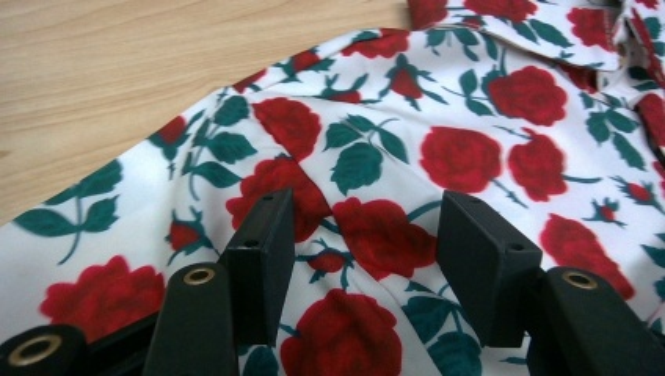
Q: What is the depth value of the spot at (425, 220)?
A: Around 3.8 in
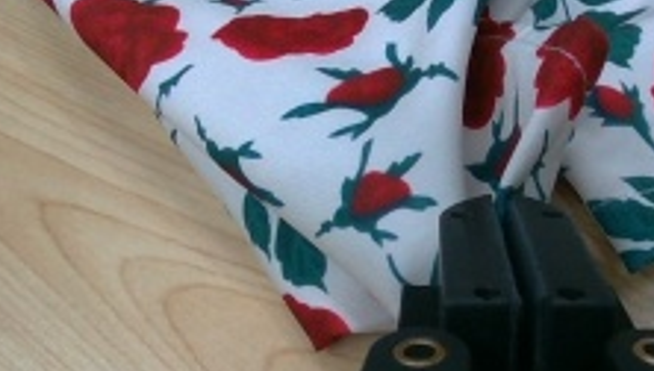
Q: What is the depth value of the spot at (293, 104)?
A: Around 5.7 in
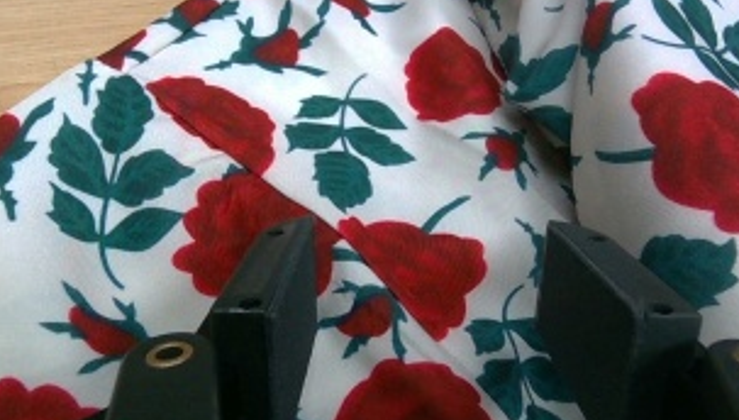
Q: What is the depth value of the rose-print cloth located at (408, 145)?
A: Around 5.4 in
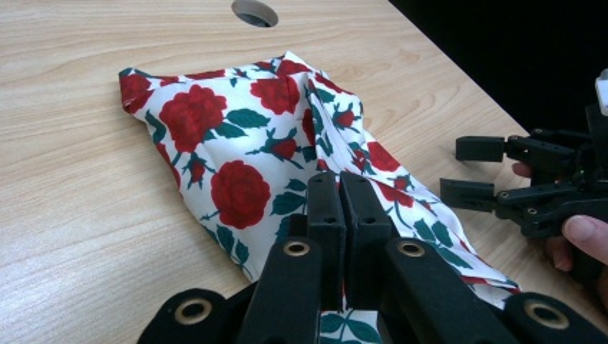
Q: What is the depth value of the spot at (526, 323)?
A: Around 2.0 in
